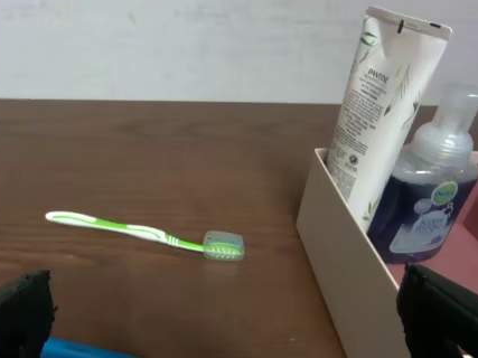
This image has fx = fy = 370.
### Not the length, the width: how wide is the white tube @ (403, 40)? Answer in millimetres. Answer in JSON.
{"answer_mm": 53}

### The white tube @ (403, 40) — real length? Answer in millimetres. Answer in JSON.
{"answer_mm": 129}

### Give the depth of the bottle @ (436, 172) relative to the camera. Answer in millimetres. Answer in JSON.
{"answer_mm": 282}

